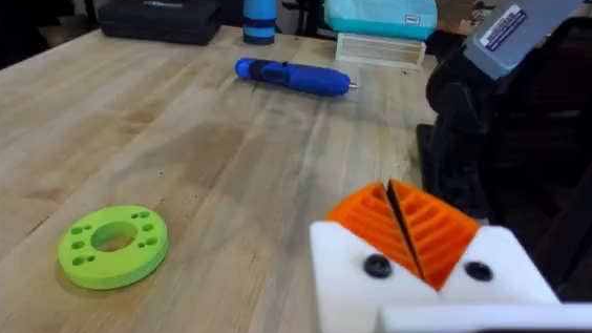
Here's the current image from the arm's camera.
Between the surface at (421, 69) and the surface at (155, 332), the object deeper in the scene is the surface at (421, 69).
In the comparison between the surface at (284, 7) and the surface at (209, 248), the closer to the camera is the surface at (209, 248).
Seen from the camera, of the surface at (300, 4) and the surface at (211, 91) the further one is the surface at (300, 4).
